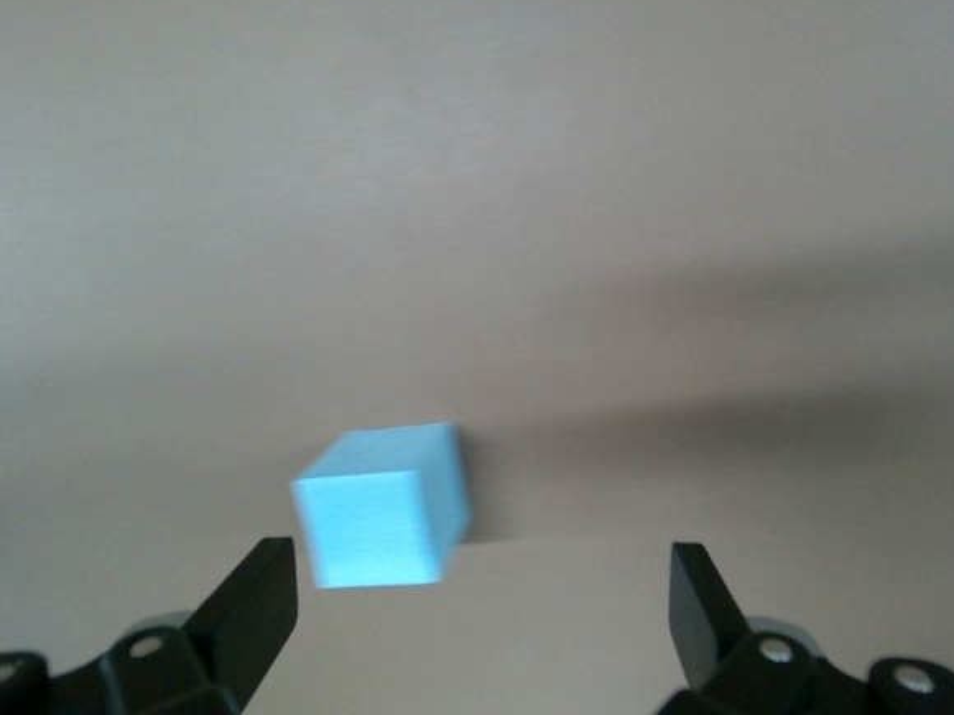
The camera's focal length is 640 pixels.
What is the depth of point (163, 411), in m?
0.37
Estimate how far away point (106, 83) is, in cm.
33.2
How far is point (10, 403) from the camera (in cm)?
38.2
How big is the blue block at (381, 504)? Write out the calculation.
Actual size ~ 8.3 cm
Endpoints: (375, 430), (389, 586)
Apparent size = sqrt((389 - 375)**2 + (586 - 430)**2) = 157 px
